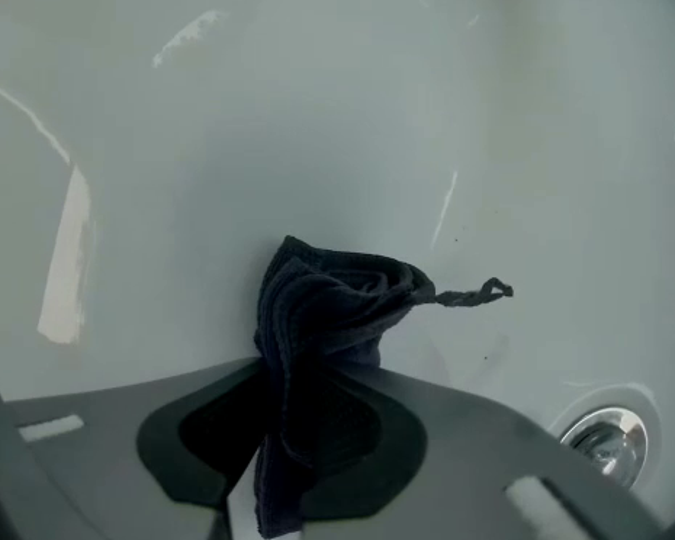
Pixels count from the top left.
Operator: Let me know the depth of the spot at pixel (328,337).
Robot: 10.2 cm
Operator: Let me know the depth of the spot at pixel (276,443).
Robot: 9.2 cm
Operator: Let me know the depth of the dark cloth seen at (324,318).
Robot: 10.2 cm
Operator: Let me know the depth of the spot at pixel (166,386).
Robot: 5.8 cm
